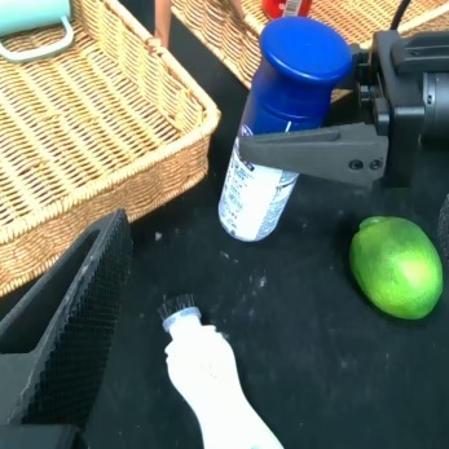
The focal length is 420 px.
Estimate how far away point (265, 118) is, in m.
0.237
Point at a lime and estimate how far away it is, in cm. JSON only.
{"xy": [395, 259], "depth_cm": 30.1}
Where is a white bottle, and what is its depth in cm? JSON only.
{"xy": [240, 439], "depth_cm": 24.2}
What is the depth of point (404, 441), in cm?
29.2
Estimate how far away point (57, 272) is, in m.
0.091
